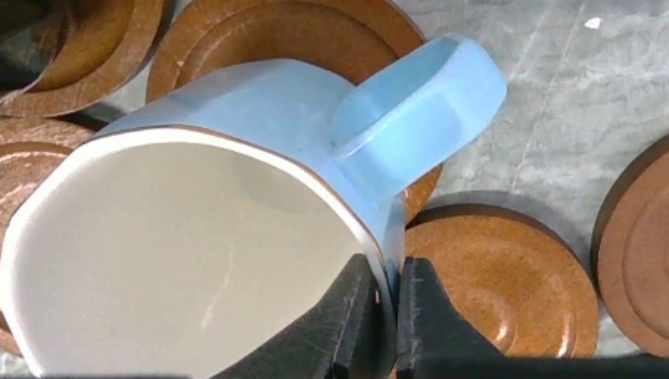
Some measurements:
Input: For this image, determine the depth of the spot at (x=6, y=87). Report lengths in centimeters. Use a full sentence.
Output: Looking through the camera, the spot at (x=6, y=87) is about 18.6 centimeters away.
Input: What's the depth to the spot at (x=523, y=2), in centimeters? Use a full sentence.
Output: Relative to the camera, the spot at (x=523, y=2) sits at a depth of 22.0 centimeters.
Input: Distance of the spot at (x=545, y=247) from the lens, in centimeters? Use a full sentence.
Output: Seen from the camera, the spot at (x=545, y=247) lies at a depth of 24.4 centimeters.
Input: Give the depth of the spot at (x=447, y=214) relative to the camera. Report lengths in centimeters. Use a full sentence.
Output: Judging by eye, the spot at (x=447, y=214) is 24.6 centimeters from the camera.
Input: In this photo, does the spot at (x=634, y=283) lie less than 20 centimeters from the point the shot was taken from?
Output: no
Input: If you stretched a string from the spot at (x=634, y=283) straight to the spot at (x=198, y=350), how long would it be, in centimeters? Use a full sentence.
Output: The distance of the spot at (x=634, y=283) from the spot at (x=198, y=350) is about 17.4 centimeters.
